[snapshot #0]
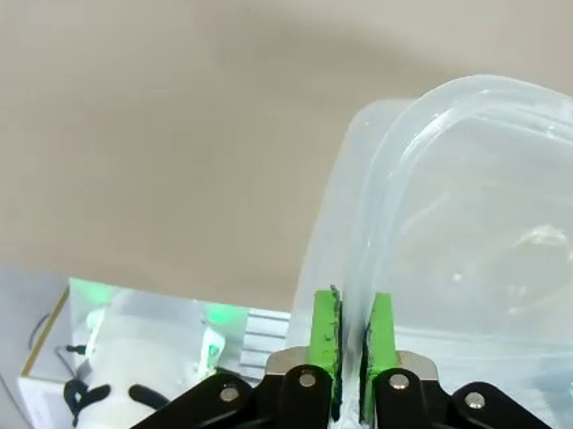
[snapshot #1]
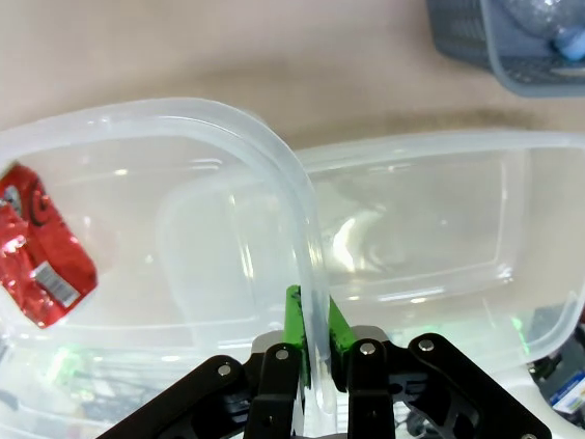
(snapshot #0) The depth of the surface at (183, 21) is 360 mm.
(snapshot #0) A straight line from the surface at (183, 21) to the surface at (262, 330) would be 431 mm long.
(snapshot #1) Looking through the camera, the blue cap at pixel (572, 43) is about 216 mm away.
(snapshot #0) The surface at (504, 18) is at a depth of 361 mm.
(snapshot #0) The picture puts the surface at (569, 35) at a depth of 366 mm.
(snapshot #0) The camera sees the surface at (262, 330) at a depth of 658 mm.
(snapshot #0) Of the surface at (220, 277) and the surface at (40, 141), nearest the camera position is the surface at (40, 141).
